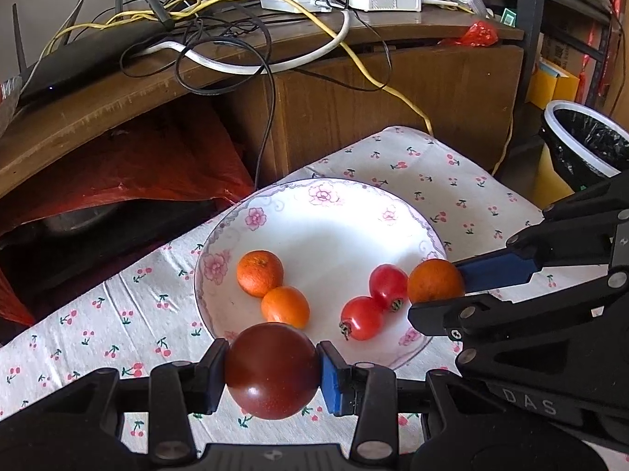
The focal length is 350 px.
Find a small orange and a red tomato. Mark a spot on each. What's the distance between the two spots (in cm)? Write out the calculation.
Small orange: pixel (284, 304), depth ≈ 22.3 cm
Red tomato: pixel (361, 319), depth ≈ 21.3 cm
Gap in the image plane ≈ 5.0 cm
Depth gap = 22.3 − 21.3 = 1.0 cm
Distance = √(gap in the image plane² + depth gap²) = √(5.0² + 1.0²) = 5.1 cm
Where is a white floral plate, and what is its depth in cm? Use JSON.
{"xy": [330, 231], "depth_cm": 28.9}
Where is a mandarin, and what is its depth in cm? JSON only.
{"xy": [436, 279], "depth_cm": 15.4}
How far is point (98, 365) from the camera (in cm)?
23.9
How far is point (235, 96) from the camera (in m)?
0.406
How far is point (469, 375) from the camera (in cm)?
9.1
